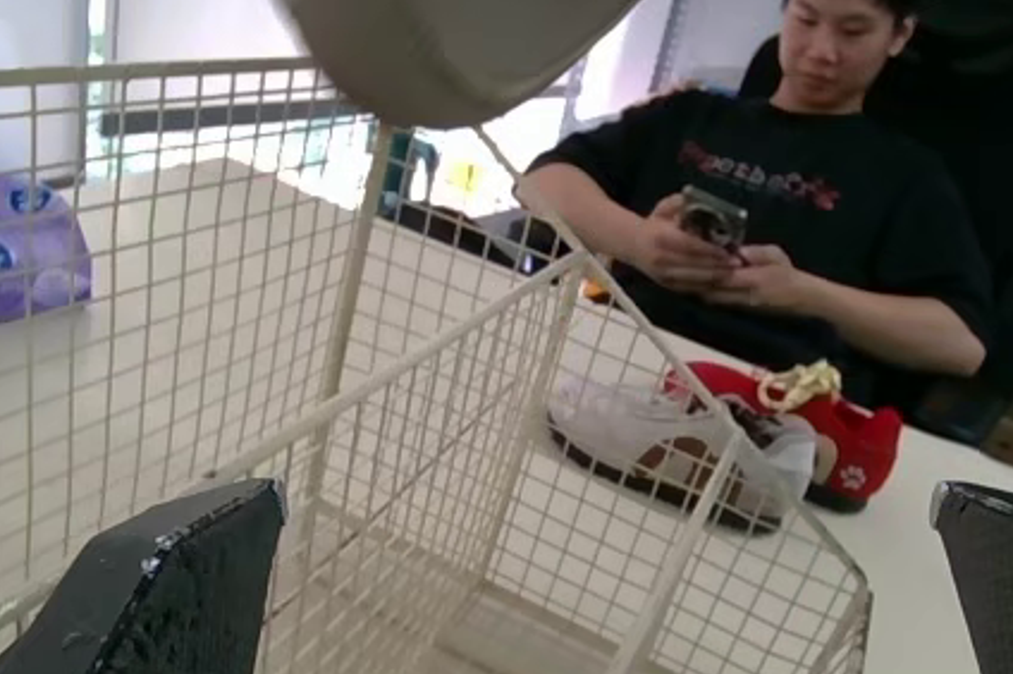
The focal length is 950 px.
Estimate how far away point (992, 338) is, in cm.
116.9
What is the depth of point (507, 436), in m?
0.385
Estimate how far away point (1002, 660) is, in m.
0.086
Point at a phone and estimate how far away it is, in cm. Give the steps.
Pixel: (708, 218)
Edges: (687, 208), (744, 234)
Span in pixels = sqrt((744 - 687)^2 + (234 - 208)^2) = 63 px
Real span: about 6.8 cm
Depth = focal length * real span / span in pixels = 950 * 6.8 / 63 = 102.5 cm
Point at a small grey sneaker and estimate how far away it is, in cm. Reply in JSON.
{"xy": [651, 440], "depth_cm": 55.3}
